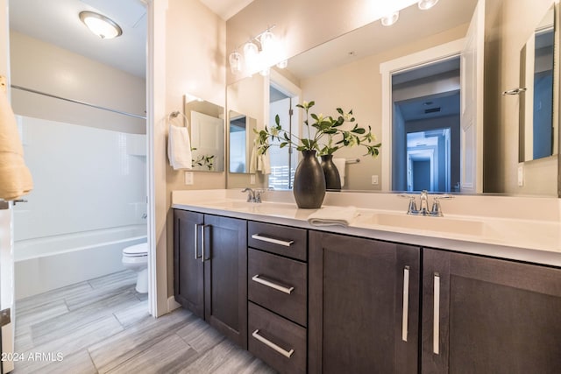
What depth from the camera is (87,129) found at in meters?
2.51

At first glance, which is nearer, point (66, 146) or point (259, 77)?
point (259, 77)

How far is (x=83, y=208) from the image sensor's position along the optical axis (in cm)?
249

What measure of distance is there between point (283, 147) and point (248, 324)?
1.18 m

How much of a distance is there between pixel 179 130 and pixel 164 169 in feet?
1.02

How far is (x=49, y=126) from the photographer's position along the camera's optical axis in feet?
7.39

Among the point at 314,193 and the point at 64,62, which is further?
the point at 64,62

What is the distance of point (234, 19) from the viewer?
6.41 ft

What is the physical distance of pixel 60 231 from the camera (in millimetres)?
2305

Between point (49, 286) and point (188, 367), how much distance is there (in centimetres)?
172

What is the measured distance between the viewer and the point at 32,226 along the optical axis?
214 cm

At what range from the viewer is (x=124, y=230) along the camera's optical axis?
2.77 m

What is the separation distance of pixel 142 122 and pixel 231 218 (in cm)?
277

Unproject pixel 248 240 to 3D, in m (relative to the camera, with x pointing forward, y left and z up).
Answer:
(1.10, 0.17, -0.28)

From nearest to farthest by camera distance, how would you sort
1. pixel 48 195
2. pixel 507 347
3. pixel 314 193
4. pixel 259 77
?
pixel 507 347, pixel 314 193, pixel 259 77, pixel 48 195

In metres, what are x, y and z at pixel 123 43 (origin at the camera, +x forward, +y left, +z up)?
(2.27, 1.70, 1.56)

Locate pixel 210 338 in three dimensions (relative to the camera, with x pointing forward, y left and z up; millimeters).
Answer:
(1341, 446, -970)

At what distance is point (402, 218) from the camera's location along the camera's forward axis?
1.04 m

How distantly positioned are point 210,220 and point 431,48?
1.56 metres

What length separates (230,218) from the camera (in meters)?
1.19

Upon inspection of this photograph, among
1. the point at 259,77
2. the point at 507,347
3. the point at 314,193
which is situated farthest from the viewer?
the point at 259,77

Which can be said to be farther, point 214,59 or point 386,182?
point 214,59

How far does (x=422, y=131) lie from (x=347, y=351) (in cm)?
112
